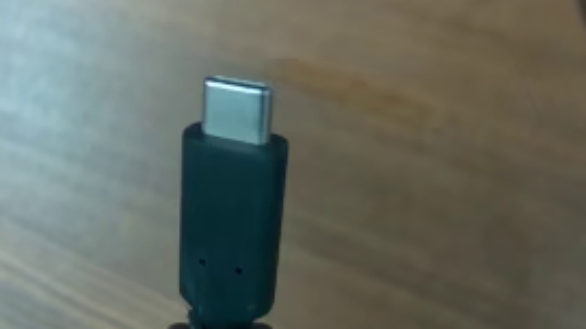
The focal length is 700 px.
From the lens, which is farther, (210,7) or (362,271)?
(210,7)

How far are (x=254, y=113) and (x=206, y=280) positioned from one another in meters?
0.023

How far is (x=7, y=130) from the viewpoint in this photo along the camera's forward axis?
367 millimetres

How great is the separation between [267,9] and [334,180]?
0.098 metres

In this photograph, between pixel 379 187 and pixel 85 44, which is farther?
pixel 85 44

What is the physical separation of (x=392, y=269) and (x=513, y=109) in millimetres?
99

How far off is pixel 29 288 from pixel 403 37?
0.230 metres

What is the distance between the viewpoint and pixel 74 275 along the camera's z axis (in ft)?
1.150

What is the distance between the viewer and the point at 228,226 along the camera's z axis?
0.092 meters

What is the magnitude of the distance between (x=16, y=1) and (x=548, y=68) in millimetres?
288

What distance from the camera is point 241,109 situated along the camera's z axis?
0.089m

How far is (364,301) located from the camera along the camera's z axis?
34.2 cm

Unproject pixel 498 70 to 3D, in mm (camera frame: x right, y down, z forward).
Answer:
(101, -48, 359)

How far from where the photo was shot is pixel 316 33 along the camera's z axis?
0.367 metres

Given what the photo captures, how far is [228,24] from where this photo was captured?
0.371 meters

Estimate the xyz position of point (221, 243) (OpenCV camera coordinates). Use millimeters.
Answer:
(-10, 10, 92)

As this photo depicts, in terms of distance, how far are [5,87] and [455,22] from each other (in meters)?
0.243

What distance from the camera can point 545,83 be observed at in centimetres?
35.6

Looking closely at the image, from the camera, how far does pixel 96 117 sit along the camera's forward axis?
0.365 metres

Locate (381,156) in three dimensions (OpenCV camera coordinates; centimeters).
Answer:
(4.3, -0.5, 35.4)

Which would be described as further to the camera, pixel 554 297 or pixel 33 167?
pixel 33 167
